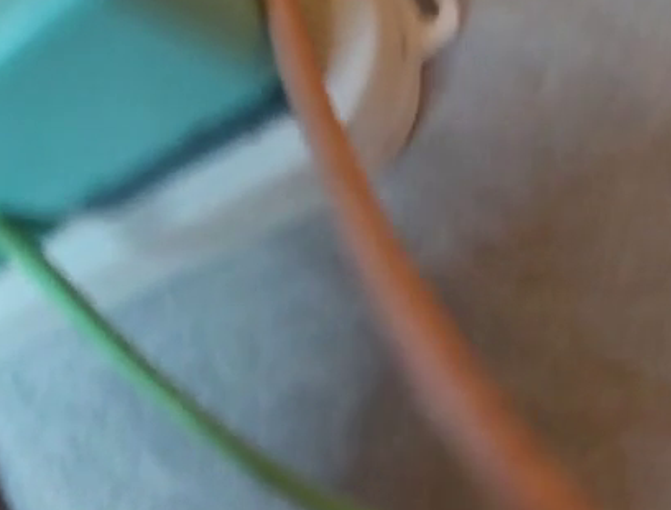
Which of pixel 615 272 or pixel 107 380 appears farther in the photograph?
pixel 107 380

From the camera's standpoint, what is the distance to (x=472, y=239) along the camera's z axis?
0.360 feet

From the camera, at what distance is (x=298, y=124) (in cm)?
8.9

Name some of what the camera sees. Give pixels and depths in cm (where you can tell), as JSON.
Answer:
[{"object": "teal plug", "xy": [61, 35], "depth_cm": 6.1}, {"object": "strip", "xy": [341, 17], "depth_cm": 9.1}, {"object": "orange cable", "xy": [374, 232]}]

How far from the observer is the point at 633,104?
4.02 inches

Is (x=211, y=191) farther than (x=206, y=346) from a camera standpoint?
No

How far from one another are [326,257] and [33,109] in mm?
59

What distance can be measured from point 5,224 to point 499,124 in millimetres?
77

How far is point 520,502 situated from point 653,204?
0.167ft

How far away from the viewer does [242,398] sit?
12.0 cm

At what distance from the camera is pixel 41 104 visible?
7.0cm

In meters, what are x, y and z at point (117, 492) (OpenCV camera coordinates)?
(-0.042, 0.048, 0.128)

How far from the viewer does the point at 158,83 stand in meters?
0.076

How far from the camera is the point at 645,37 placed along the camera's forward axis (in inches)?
4.00

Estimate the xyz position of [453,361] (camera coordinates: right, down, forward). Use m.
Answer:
(0.019, 0.017, 0.107)

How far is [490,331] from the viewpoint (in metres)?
0.108

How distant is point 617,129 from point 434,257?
37 millimetres
